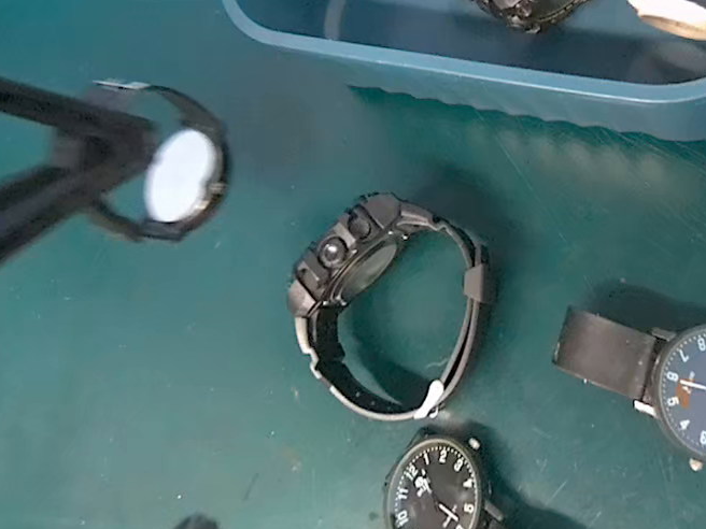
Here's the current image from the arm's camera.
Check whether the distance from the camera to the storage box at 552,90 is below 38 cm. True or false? True.
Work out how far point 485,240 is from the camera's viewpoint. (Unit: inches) 11.7 in.
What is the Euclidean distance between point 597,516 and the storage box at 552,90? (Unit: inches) 5.4 in.
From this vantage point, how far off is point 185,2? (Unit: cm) 42.8 cm.
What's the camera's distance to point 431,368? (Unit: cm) 29.5 cm.
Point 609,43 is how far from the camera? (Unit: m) 0.284 m.
